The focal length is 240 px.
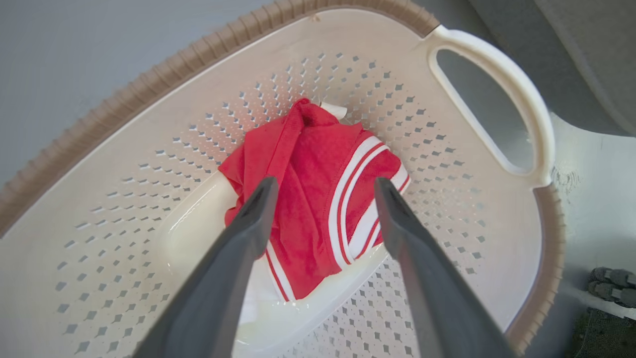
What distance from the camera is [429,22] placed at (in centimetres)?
12.0

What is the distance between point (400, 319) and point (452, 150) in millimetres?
134

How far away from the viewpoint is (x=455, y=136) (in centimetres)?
15.7

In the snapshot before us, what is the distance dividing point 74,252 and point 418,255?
0.642ft

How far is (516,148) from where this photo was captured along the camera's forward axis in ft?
1.099

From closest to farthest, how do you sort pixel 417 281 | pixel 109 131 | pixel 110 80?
1. pixel 417 281
2. pixel 109 131
3. pixel 110 80

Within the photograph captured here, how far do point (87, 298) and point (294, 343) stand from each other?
0.555 feet

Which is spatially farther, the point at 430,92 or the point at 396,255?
the point at 430,92

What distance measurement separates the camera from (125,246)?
7.15 inches

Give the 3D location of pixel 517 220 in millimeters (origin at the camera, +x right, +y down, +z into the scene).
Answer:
(123, 30, 145)

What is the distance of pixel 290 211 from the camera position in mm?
178

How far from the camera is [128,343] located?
0.528 feet

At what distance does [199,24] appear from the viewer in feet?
0.795

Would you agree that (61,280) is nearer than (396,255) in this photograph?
No

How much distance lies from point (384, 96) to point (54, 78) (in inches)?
11.62

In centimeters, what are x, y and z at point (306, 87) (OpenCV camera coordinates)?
(-0.9, -6.7, 19.1)

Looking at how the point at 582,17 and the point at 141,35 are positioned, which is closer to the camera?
the point at 582,17

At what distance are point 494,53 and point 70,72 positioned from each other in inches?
13.01

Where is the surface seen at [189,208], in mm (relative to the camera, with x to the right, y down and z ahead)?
(-118, 34, 220)

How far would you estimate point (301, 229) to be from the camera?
178 mm

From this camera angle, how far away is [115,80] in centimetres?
22.1

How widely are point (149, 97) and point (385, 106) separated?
0.493 ft

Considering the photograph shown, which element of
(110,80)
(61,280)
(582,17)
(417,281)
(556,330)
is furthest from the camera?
(556,330)
